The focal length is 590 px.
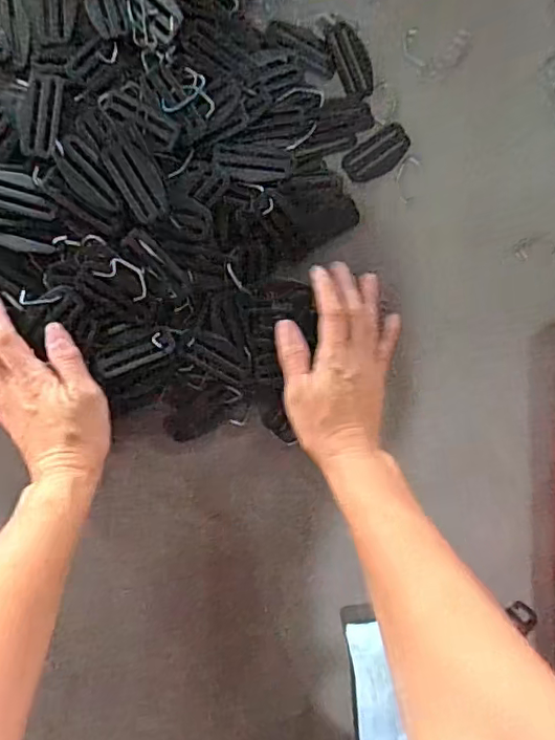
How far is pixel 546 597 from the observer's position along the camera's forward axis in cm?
51.6

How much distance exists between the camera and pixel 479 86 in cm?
49.0

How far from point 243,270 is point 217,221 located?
0.041m

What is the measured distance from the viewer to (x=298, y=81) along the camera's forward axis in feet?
1.502

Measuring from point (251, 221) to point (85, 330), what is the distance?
148mm

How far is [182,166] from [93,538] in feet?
0.946

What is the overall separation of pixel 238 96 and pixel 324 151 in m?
0.077

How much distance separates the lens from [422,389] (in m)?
0.487

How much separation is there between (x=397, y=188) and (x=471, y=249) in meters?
0.082

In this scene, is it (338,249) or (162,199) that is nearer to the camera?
(162,199)

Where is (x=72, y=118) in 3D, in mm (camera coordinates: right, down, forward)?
(-147, -180, 424)

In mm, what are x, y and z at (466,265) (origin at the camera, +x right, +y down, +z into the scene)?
(158, -87, 494)

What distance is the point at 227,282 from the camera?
0.454m

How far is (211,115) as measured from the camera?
0.437 m

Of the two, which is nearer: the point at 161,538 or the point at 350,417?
the point at 350,417

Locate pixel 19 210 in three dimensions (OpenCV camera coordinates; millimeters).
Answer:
(-183, -113, 419)

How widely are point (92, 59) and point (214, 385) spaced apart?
25.8 centimetres

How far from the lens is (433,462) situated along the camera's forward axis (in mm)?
484

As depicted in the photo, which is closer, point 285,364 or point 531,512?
point 285,364

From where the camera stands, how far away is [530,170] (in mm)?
502

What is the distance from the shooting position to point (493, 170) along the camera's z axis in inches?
19.66
